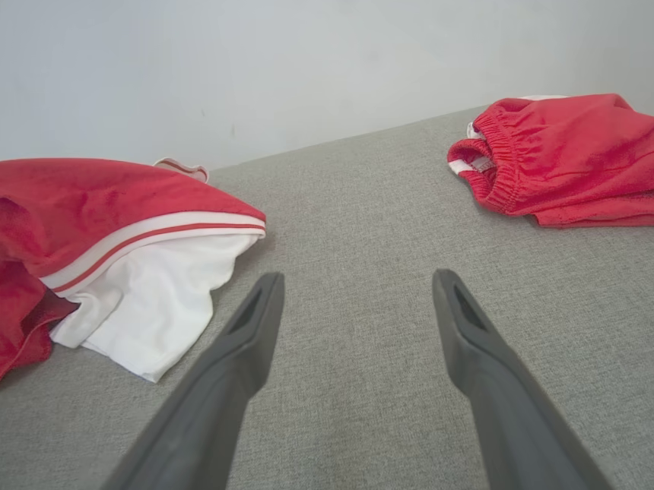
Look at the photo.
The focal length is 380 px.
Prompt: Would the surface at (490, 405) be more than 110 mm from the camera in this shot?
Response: No

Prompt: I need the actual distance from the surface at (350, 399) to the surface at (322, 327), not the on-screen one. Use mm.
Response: About 48 mm, straight-line.

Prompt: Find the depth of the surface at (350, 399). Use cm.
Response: Close to 17.8 cm.

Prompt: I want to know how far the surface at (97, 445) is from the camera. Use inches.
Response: Close to 7.7 in.

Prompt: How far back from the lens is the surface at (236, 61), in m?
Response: Around 0.569 m.

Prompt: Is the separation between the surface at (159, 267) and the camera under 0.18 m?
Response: No

